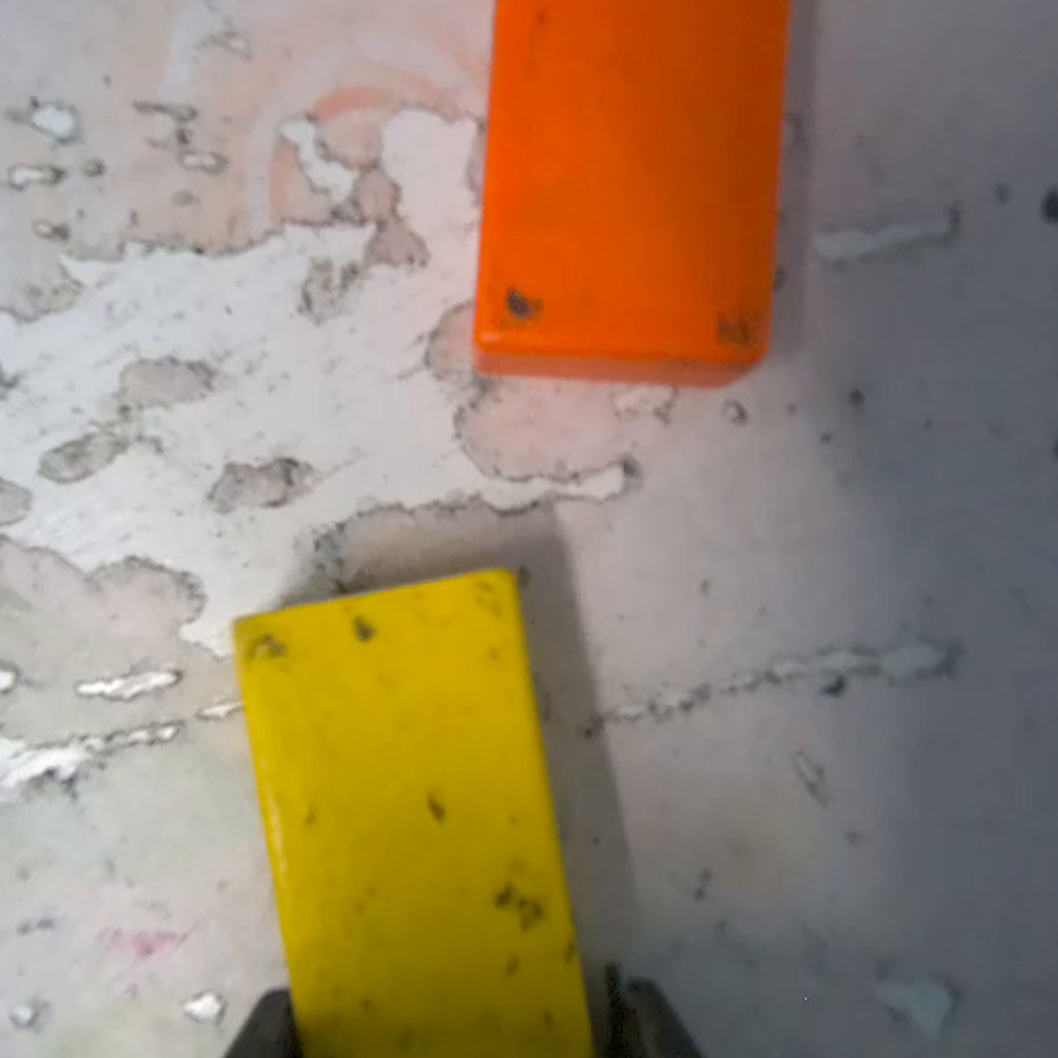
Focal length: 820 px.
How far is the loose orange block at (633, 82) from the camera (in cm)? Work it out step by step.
Actual size ~ 2.8 cm
Edge pixels: (491, 73), (786, 92)
Size in the image = sqrt((786 - 491)**2 + (92 - 73)**2) = 296 px
Depth = focal length * actual size / size in the image = 820 * 2.8 / 296 = 7.8 cm
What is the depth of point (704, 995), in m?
0.094
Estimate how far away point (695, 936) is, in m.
0.094
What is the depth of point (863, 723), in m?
0.092
